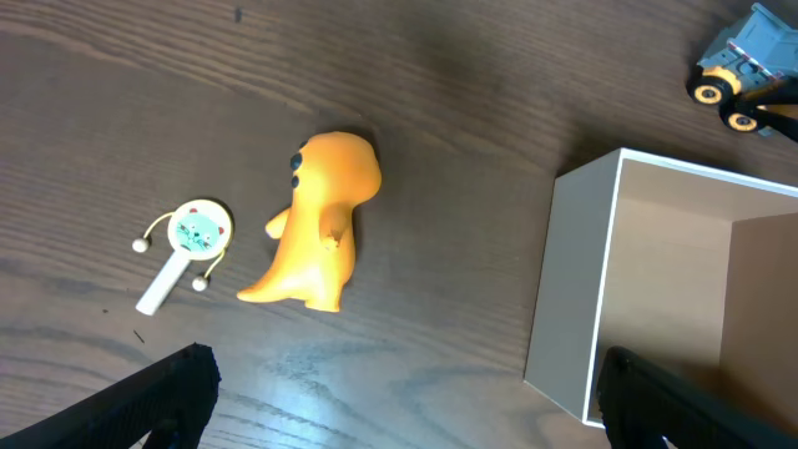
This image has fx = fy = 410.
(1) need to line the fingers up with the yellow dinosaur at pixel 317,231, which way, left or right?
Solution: left
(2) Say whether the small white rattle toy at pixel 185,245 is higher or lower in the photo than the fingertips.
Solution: higher
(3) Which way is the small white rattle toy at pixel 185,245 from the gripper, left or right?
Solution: left
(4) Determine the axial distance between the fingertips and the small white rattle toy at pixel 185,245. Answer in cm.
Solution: 21.8
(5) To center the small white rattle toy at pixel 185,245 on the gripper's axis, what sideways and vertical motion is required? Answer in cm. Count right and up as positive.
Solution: [-17.8, -8.8]
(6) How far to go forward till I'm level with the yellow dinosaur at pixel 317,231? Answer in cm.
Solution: 18.6
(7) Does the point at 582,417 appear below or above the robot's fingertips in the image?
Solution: below
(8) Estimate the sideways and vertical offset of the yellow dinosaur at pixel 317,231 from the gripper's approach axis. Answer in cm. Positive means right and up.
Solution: [-6.0, -5.9]
